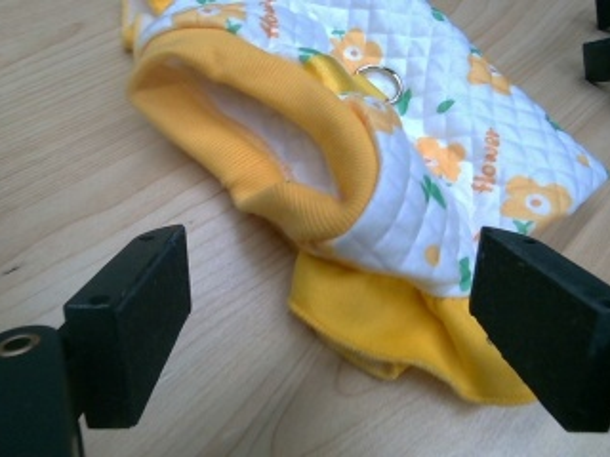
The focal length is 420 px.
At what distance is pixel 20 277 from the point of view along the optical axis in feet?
0.469

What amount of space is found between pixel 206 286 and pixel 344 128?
0.075 meters

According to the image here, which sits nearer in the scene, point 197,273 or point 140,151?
point 197,273

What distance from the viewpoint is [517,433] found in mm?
142

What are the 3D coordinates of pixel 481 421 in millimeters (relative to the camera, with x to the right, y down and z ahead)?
(60, 66, 142)

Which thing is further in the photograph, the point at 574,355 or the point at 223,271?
the point at 223,271

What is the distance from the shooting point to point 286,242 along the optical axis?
0.166 meters

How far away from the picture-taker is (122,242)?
0.155 metres

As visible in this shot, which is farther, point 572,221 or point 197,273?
point 572,221

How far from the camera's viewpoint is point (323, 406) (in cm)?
13.7

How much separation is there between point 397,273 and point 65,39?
8.04 inches

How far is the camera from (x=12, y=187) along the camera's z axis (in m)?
0.160

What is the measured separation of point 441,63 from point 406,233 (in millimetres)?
111

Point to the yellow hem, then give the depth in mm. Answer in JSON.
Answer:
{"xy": [393, 324], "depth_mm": 143}

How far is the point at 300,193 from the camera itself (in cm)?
13.3

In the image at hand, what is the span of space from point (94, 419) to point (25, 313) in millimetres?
90

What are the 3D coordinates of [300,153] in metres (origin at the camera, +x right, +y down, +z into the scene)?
(-0.002, -0.028, 0.154)

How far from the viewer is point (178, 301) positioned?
92mm
